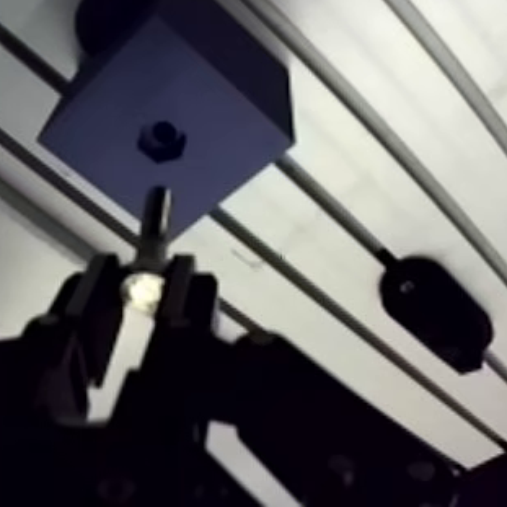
The physical width of the blue-grey block comes out to 9.5 cm.
The image puts the blue-grey block at a depth of 22.5 cm.
